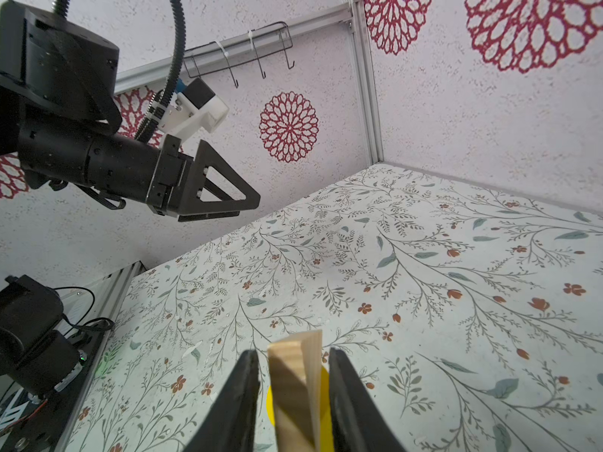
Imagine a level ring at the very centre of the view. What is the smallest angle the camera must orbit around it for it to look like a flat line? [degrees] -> 28 degrees
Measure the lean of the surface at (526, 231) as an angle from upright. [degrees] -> 90 degrees
